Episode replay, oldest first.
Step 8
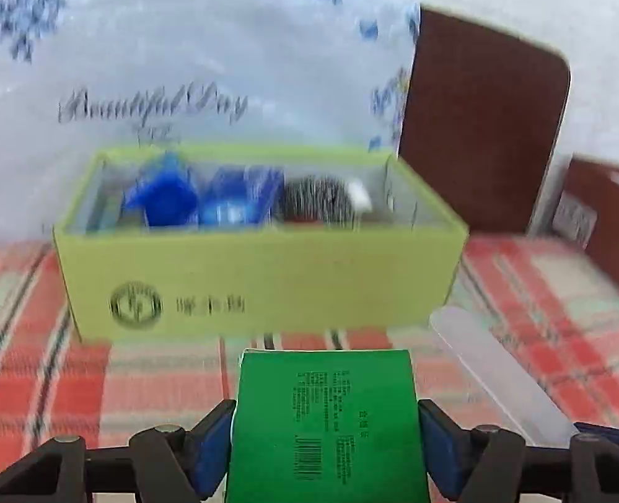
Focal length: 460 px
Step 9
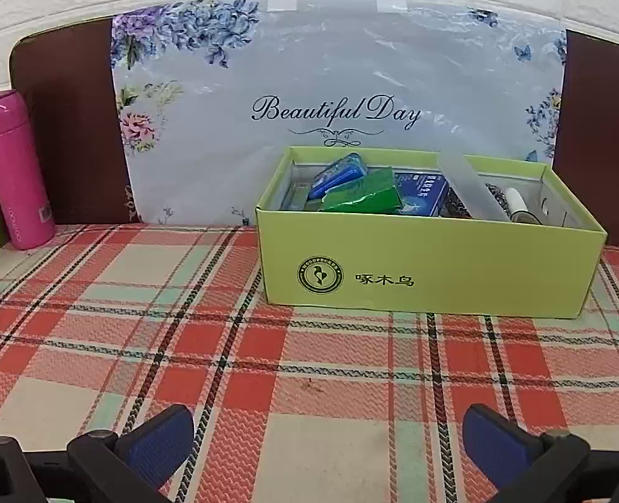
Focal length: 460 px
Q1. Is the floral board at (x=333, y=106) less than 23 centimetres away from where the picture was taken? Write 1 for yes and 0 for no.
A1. 0

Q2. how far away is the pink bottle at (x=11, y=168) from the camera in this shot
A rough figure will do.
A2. 45 centimetres

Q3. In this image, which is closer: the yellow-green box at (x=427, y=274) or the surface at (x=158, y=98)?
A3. the yellow-green box at (x=427, y=274)

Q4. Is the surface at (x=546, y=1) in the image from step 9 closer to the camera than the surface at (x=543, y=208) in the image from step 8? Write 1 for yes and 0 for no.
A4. 1

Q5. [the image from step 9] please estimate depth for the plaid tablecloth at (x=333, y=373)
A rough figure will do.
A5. 31 centimetres

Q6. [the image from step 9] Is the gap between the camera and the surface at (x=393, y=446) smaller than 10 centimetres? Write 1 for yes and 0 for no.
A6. 0

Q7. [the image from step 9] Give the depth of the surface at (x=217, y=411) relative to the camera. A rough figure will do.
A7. 28 centimetres

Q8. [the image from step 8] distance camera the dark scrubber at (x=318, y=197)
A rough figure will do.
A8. 37 centimetres

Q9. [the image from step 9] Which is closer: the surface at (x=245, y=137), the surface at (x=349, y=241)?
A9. the surface at (x=349, y=241)

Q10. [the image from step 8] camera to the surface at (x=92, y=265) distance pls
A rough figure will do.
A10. 26 centimetres

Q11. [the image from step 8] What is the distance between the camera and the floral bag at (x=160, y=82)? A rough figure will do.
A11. 36 centimetres

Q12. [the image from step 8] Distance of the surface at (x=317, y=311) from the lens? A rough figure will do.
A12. 32 centimetres

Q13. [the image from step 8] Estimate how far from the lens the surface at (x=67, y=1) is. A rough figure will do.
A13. 31 centimetres

